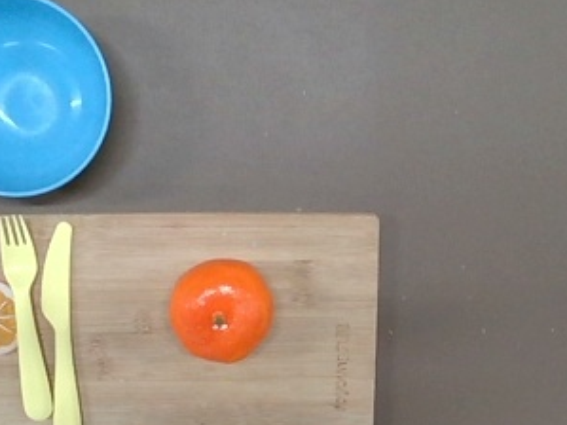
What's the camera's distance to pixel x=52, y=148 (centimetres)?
~53.2 cm
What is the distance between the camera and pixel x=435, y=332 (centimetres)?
~57.9 cm
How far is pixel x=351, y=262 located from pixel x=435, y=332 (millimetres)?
~92 mm
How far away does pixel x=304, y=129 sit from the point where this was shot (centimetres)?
~56.4 cm
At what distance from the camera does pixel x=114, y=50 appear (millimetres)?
~552 mm
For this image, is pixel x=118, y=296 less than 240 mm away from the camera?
no
